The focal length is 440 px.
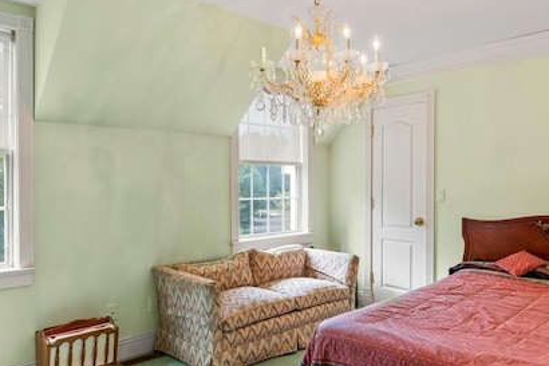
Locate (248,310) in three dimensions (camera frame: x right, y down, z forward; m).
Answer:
(-0.18, 0.93, 3.27)

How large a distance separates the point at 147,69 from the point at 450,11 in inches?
86.7

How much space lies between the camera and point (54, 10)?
2.79 meters

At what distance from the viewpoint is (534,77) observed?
3517 millimetres

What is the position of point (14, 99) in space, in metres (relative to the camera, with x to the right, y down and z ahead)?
(-1.73, -0.56, 3.06)

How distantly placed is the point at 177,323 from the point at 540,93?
135 inches

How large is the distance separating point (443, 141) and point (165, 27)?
2647 mm

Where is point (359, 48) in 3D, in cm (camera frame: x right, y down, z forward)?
(75, -118, 382)

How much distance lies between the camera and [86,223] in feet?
11.0

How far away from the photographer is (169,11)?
2.96 m

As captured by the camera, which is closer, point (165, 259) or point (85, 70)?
point (85, 70)

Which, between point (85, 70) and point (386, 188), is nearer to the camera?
point (85, 70)

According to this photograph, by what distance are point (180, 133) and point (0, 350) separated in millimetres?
1986

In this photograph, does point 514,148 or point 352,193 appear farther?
point 352,193

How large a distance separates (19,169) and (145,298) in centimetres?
136

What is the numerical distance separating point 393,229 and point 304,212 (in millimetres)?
1011

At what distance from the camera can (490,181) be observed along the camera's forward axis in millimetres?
3786

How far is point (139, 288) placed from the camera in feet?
11.9

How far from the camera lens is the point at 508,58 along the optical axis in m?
3.64

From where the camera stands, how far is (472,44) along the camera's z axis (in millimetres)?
3730

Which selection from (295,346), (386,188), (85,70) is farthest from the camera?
(386,188)

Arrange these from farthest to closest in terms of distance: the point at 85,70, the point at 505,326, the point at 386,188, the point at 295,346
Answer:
1. the point at 386,188
2. the point at 295,346
3. the point at 85,70
4. the point at 505,326

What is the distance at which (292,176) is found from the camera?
4922mm
